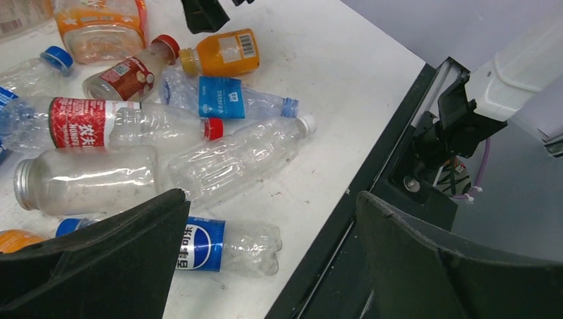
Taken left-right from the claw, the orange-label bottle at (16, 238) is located 9 inches to the left.
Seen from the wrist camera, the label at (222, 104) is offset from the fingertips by 3 inches to the left.
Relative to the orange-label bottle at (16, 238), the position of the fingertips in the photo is higher.
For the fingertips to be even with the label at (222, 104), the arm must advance 9 inches.
